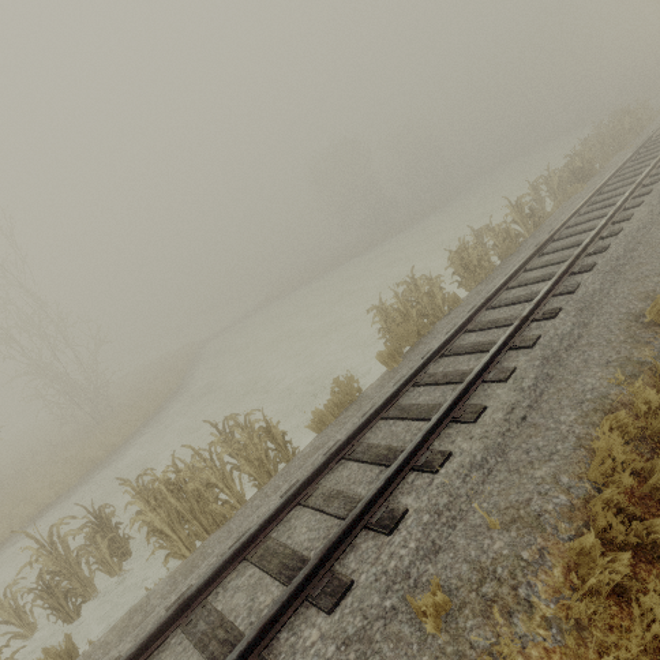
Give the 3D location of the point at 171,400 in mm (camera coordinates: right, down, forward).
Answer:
(-8510, 3860, 24466)

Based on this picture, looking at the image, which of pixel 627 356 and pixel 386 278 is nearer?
pixel 627 356

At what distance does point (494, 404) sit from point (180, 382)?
1002 inches

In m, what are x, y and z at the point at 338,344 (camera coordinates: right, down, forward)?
(0.42, 0.61, 17.68)

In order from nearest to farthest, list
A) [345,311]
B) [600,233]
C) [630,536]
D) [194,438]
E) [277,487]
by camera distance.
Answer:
[630,536] → [277,487] → [600,233] → [194,438] → [345,311]

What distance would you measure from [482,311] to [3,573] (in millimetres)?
15089

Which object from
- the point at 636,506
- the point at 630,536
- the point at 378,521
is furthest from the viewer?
the point at 378,521

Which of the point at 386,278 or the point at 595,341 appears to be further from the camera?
the point at 386,278

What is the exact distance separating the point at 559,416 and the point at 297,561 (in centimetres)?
368

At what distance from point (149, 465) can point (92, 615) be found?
7.22 m

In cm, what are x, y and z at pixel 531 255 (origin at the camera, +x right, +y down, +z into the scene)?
(525, -192, 1098)

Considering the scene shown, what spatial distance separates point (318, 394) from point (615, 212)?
31.6 feet

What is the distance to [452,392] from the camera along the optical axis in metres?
7.02

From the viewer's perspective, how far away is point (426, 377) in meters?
7.94

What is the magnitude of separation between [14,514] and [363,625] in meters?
18.2

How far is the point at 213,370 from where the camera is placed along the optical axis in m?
26.9

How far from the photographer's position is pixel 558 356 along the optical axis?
255 inches

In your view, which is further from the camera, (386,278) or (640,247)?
(386,278)

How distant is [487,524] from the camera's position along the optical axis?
4367 millimetres

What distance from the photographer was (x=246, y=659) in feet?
13.7

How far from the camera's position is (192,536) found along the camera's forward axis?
318 inches
